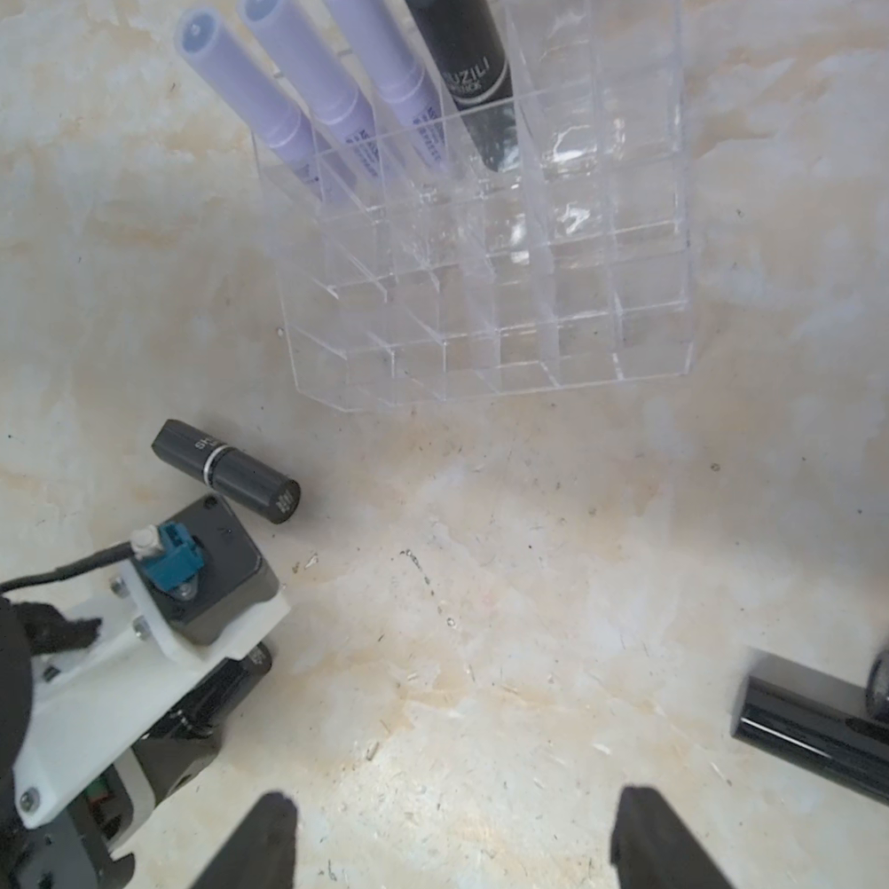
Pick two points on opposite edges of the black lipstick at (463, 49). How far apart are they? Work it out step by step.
Physical span ≈ 2.0 cm
Edges: (434, 60), (499, 37)
Apparent span = √((499 - 434)² + (60 - 37)²) = 69 px
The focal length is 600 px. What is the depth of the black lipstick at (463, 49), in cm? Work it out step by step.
Distance = focal length · physical span / apparent span = 600 · 2.0 / 69 = 17.4 cm
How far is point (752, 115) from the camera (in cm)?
21.7
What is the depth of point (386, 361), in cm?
25.9
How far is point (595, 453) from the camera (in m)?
0.224
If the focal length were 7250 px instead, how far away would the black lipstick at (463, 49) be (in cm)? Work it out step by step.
Distance = focal length · physical span / apparent span = 7250 · 2.0 / 69 = 210.1 cm
